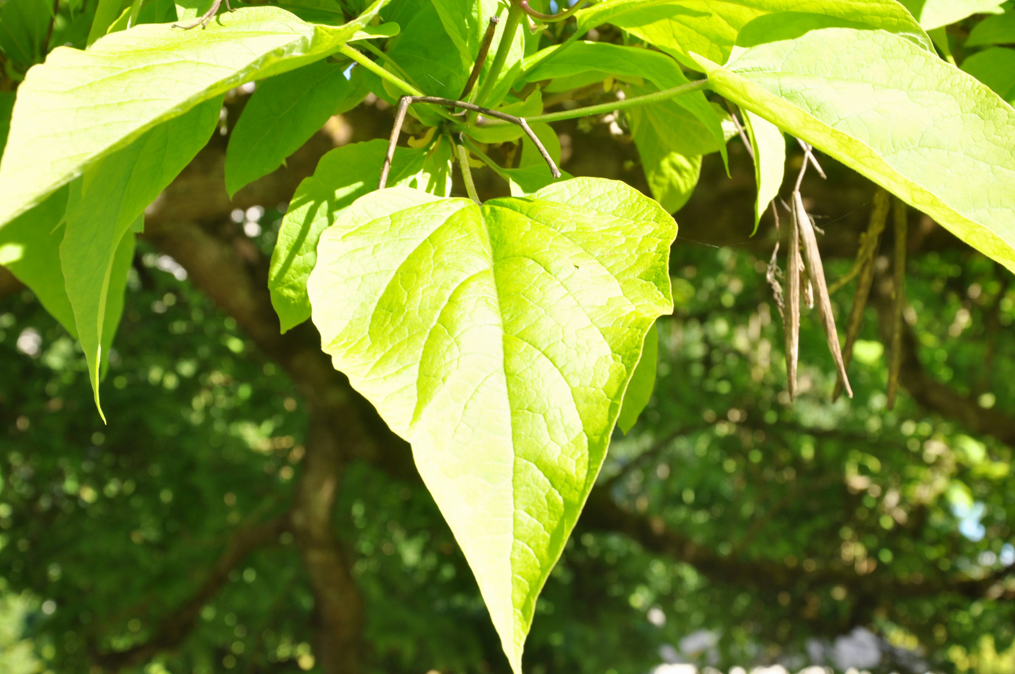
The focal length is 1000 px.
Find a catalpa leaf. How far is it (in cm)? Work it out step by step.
Pixel: (116, 219)
Edges: (101, 414), (207, 101)
Size in the image = sqrt((207 - 101)^2 + (414 - 101)^2) = 330 px
True size: about 13.0 cm
Distance = focal length * true size / size in the image = 1000 * 13.0 / 330 = 39.4 cm
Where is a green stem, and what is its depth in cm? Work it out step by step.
Pixel: (614, 104)
Edges: (484, 124), (708, 83)
Size in the image = sqrt((708 - 484)^2 + (124 - 83)^2) = 228 px
True size: about 9.1 cm
Distance = focal length * true size / size in the image = 1000 * 9.1 / 228 = 39.9 cm
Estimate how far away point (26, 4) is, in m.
0.58
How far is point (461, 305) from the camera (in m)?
0.34
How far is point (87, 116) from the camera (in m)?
0.30
